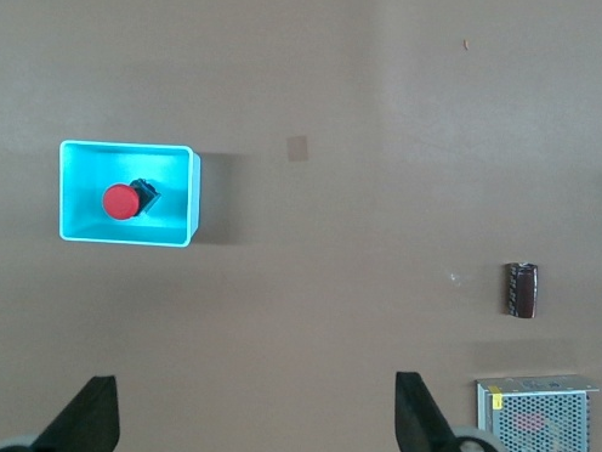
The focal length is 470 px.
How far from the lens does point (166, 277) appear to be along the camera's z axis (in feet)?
1.910

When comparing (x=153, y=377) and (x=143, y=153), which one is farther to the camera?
(x=153, y=377)

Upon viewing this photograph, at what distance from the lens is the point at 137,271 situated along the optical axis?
58.1 cm

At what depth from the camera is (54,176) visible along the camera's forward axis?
22.29 inches

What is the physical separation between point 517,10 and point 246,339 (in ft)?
1.662

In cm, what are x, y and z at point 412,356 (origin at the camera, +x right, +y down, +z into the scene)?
(13.7, 16.1, 59.3)

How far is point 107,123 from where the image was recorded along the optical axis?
0.558m

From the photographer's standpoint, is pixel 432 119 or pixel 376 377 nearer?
pixel 432 119

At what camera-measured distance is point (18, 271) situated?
1.910 ft

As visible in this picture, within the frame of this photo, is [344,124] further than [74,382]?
No

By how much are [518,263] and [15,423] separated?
2.201 ft

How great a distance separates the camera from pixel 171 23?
1.775 feet

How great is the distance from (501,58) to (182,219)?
423 millimetres

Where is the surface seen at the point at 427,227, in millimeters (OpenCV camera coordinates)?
(153, 2, 571)

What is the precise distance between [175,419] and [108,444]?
19.92 inches

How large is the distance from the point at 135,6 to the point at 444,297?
0.509 m

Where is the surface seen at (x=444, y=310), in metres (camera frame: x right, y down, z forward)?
(0.176, 0.103, 0.585)

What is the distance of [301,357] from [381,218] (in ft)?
0.657

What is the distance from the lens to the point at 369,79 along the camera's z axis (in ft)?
1.799

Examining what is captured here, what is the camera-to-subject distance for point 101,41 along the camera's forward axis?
0.544 m

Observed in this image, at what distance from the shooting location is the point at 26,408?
60.6cm
